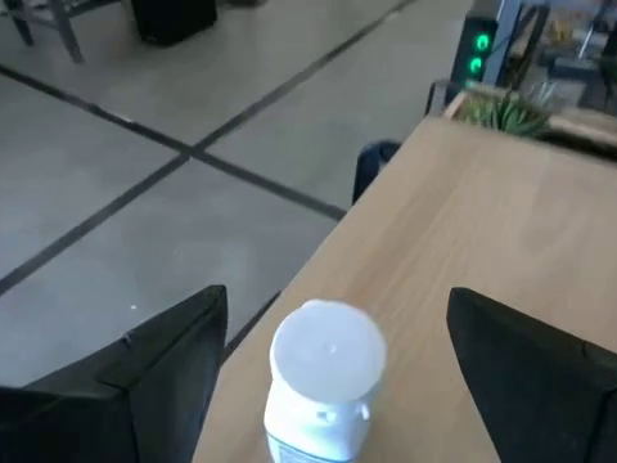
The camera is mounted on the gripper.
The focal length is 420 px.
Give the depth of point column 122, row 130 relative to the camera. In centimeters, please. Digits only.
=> 222.9
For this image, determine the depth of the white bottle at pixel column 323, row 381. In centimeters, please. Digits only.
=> 13.3
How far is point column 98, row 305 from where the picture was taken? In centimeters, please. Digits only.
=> 141.8
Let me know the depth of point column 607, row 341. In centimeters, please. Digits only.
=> 23.3
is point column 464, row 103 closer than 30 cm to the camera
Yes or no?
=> no
